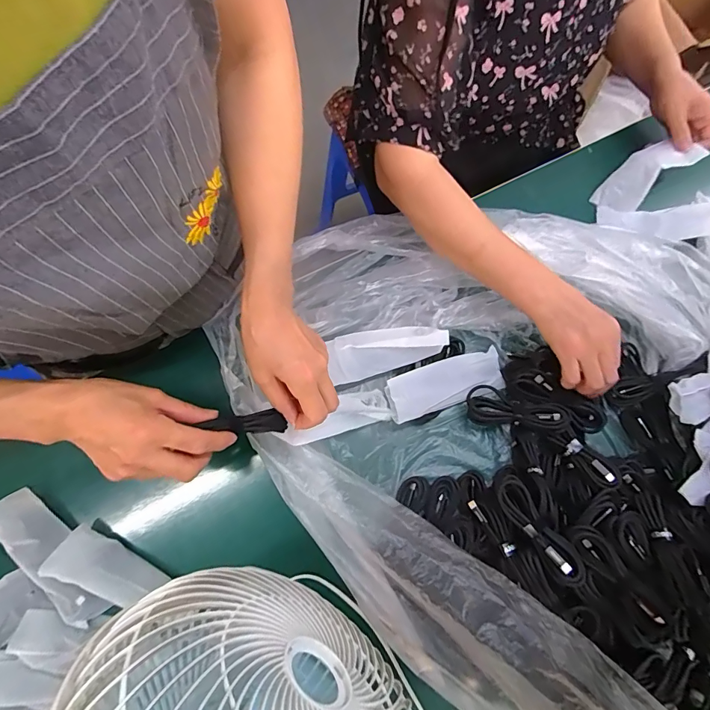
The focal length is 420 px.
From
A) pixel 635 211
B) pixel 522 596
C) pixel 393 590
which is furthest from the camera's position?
pixel 635 211

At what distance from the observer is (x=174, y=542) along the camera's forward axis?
44.8 centimetres

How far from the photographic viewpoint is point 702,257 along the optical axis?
0.48 m

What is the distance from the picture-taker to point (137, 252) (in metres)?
0.28

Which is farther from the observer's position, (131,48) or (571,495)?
(571,495)

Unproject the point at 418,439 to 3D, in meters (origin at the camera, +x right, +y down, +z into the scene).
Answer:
(0.074, 0.099, 0.489)

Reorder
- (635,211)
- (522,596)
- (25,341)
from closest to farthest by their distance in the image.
(25,341) → (522,596) → (635,211)

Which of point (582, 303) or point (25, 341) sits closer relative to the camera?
point (25, 341)

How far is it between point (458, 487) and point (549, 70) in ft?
1.61

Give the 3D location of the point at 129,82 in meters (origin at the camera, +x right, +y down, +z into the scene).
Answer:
(-0.102, -0.123, 0.188)

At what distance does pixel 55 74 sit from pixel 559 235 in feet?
1.68

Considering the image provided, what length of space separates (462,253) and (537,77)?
23.0 cm

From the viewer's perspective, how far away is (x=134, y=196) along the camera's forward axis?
24.2cm

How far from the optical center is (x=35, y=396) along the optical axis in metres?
0.32

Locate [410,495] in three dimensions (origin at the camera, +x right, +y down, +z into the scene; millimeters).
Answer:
(61, 154, 459)

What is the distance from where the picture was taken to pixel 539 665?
339 millimetres

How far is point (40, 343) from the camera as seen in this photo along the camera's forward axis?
284mm

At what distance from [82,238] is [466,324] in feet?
1.27

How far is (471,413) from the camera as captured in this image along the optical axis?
477mm

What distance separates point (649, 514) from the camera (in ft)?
1.35

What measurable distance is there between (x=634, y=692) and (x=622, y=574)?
8.7 centimetres

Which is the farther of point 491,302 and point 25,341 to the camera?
point 491,302

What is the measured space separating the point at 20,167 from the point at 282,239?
0.623 ft
